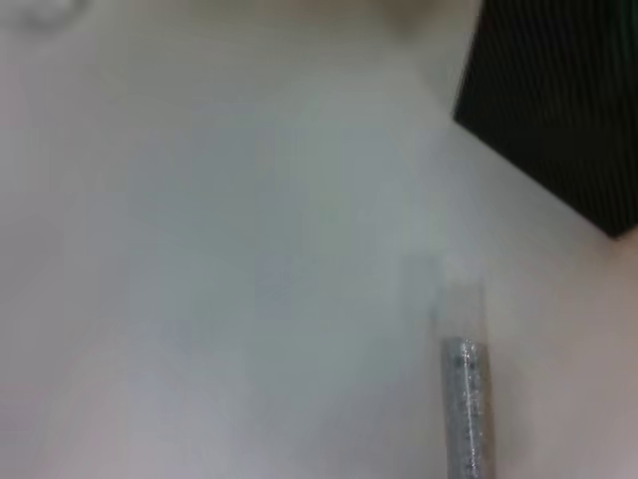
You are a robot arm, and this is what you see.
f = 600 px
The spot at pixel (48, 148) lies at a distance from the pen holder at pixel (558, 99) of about 180 mm.
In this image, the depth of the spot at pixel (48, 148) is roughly 230 mm.
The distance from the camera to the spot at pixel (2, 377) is 218 mm.
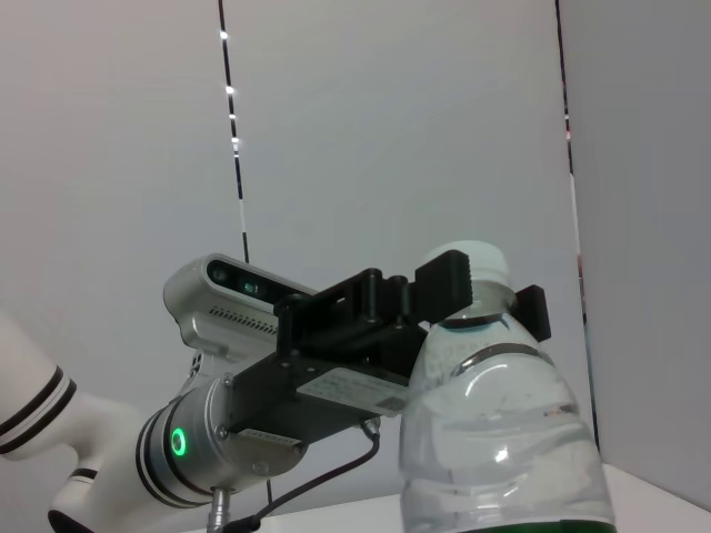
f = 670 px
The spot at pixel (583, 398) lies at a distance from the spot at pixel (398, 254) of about 295 mm.
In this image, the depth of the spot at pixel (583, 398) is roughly 836 mm.
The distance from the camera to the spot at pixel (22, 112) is 703 mm.
